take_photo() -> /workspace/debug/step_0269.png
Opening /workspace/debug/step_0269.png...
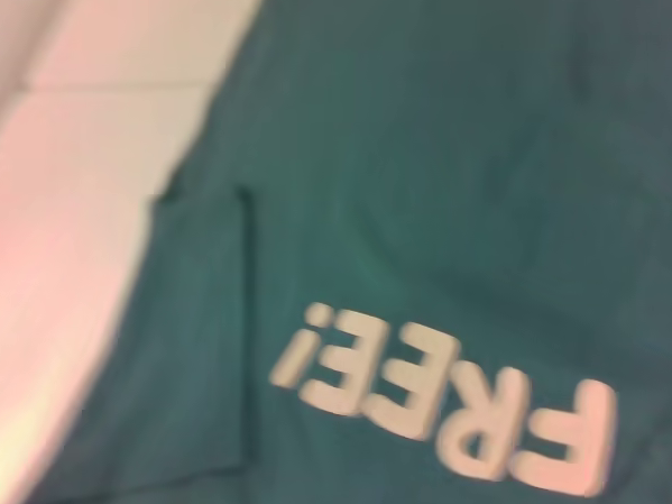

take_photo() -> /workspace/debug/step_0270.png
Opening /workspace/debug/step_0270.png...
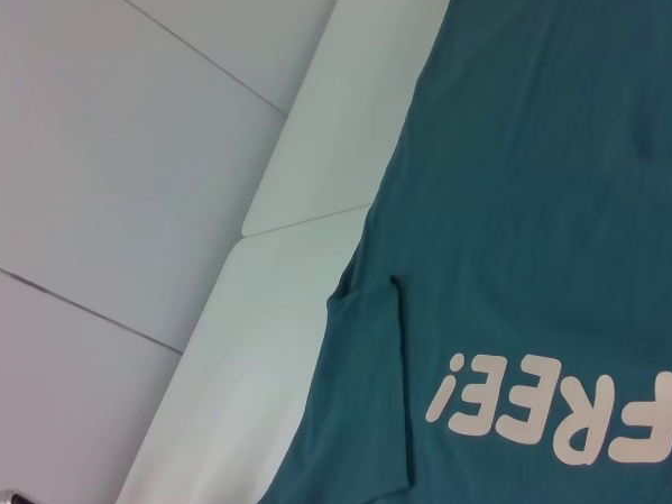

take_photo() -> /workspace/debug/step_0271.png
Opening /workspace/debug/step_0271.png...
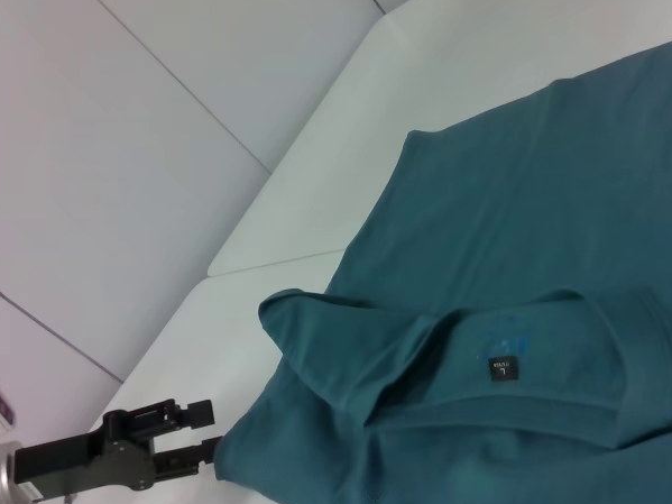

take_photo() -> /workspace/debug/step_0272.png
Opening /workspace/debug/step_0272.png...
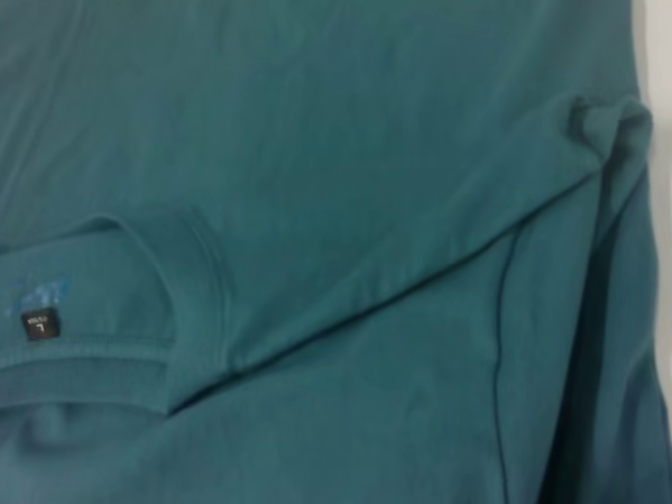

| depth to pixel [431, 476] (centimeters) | 22 |
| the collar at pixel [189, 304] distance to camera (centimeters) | 31 |
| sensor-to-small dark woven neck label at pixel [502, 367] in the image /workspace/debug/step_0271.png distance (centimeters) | 41 |
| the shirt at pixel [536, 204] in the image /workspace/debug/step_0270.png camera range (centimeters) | 48 |
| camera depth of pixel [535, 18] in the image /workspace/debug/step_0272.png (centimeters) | 30 |
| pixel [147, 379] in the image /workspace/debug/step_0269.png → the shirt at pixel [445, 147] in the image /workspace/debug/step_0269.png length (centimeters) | 23 |
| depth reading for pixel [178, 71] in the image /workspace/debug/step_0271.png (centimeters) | 98 |
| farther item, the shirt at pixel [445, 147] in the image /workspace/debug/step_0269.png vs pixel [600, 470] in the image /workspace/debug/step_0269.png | shirt at pixel [445, 147] in the image /workspace/debug/step_0269.png |
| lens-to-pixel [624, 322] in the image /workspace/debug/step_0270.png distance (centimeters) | 38 |
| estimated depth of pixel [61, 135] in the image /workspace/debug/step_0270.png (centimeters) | 85 |
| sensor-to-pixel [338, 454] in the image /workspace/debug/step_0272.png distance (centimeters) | 24 |
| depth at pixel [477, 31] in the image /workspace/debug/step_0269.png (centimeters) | 41 |
